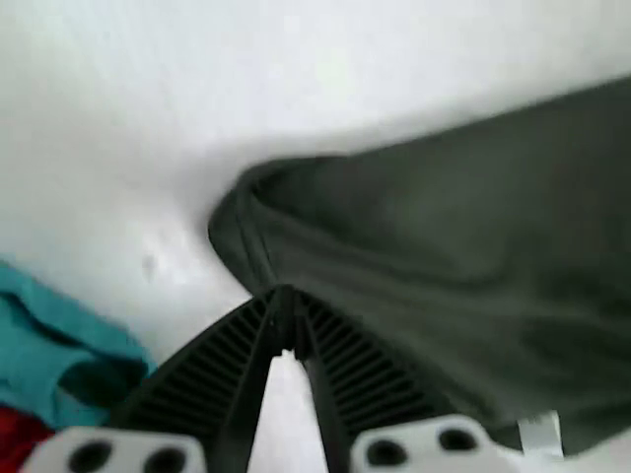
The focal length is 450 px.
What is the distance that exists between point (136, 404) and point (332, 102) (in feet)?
0.343

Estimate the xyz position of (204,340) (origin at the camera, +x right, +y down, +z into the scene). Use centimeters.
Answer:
(-2.3, 2.5, 10.2)

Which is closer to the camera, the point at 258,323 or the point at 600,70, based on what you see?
the point at 258,323

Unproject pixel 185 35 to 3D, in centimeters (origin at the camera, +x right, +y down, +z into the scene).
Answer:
(-3.6, -5.9, 13.5)

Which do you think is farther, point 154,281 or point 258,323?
point 154,281

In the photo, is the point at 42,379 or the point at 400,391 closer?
the point at 400,391

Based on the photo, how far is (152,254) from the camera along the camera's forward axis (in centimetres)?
17.0

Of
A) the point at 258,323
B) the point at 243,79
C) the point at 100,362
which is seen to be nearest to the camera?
the point at 258,323

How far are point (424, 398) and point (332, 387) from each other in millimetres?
18

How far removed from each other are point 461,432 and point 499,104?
111 mm

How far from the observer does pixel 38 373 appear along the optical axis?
0.538 ft

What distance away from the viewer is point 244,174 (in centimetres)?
15.6

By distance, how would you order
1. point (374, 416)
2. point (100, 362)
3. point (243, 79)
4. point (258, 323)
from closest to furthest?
point (374, 416)
point (258, 323)
point (243, 79)
point (100, 362)

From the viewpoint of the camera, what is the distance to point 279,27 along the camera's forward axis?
0.443 feet

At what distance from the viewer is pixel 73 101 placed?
0.143m

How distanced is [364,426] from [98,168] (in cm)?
12.2

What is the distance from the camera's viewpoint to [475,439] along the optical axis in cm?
7.5

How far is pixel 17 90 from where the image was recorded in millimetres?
141

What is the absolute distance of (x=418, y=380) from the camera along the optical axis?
9.3 centimetres

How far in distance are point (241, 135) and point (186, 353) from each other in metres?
0.078

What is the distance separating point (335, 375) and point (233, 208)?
8.5 centimetres

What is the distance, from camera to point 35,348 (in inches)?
6.62

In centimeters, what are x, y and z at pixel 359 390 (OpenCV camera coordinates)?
(1.1, 3.2, 9.0)
